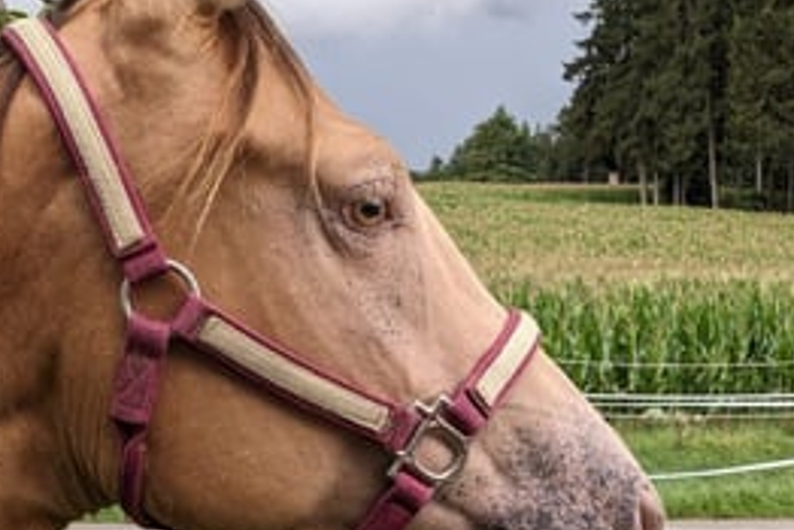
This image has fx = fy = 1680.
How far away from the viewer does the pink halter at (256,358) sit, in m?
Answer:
1.37 m
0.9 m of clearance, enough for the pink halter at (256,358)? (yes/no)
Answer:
yes
